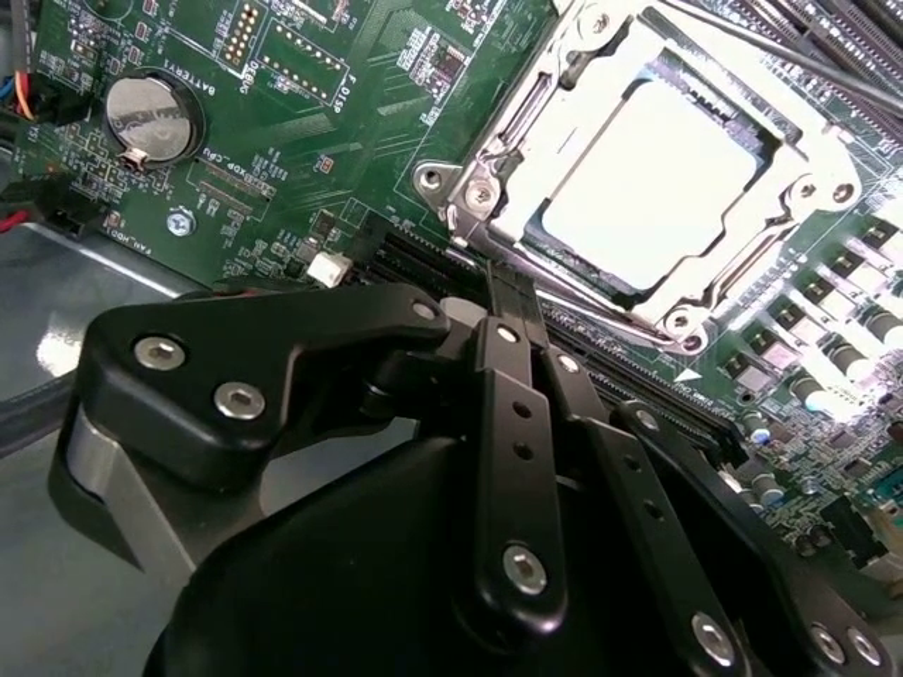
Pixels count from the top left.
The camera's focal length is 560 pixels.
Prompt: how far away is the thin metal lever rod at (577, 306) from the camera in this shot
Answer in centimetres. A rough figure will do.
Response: approximately 16 centimetres

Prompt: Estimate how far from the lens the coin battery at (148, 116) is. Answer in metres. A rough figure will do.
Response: approximately 0.13 metres

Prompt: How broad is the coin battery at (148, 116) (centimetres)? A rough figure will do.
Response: approximately 2 centimetres

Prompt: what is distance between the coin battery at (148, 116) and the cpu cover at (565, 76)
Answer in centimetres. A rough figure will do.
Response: approximately 10 centimetres

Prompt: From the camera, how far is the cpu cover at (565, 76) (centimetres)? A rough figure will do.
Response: approximately 13 centimetres

